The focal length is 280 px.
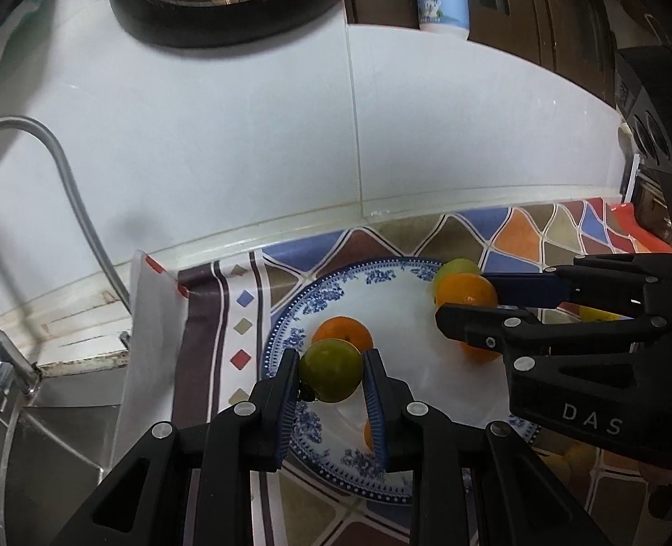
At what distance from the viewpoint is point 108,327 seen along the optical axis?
0.25m

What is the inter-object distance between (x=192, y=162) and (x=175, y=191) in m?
0.03

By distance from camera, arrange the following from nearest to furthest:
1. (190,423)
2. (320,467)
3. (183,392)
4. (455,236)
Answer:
(320,467) → (190,423) → (183,392) → (455,236)

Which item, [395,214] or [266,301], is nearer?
[266,301]

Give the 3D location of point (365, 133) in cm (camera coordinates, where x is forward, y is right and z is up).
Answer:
(24.4, 2.8, 13.4)

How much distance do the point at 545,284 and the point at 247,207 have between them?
0.25m

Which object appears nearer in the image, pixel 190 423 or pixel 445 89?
pixel 190 423

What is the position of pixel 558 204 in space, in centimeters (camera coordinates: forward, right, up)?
(31.9, 34.1, 11.0)

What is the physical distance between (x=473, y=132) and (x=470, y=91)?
0.164ft

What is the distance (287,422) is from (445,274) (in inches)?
6.63

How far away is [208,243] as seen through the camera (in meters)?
0.26

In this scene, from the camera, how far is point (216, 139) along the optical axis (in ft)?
0.69

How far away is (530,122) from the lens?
26.8 centimetres

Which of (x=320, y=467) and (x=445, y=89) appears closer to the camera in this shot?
(x=320, y=467)

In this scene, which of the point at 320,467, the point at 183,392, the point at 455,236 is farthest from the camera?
the point at 455,236

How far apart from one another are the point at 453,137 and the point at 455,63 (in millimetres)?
88

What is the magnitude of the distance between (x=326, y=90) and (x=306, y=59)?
1.39 inches

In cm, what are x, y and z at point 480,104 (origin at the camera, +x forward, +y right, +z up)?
(24.6, 16.5, 19.4)

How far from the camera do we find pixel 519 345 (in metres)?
0.08

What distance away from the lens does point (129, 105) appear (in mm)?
164

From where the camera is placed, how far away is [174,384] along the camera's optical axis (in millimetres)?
187

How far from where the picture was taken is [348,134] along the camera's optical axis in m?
0.24

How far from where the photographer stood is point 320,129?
0.23 meters
